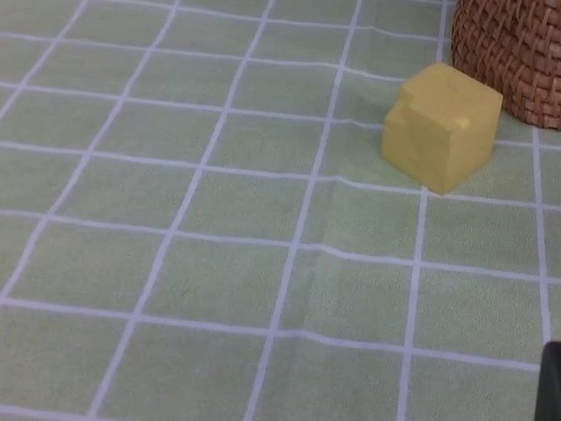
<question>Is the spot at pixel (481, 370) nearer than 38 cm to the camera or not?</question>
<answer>yes</answer>
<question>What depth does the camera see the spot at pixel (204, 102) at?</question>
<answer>approximately 34.0 cm</answer>
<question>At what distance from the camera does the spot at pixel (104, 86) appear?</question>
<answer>approximately 35.0 cm</answer>
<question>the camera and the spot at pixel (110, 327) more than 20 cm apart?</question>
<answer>yes</answer>
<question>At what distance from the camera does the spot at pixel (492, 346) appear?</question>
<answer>approximately 24.0 cm</answer>
